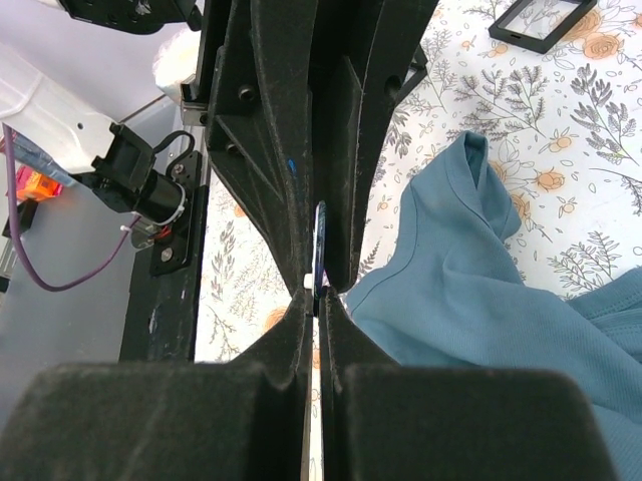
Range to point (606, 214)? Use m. Close to 0.292 m.
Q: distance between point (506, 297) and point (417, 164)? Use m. Around 0.177 m.
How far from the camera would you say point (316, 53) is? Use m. It's roughly 0.145 m from the lens.
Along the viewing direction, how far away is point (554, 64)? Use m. Estimated at 0.366 m.
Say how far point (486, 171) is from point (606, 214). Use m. Somewhere around 0.094 m.
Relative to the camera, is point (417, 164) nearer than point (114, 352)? Yep.
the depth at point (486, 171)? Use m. The depth is 0.337 m.
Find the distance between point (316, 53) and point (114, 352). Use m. Around 0.496 m, point to point.
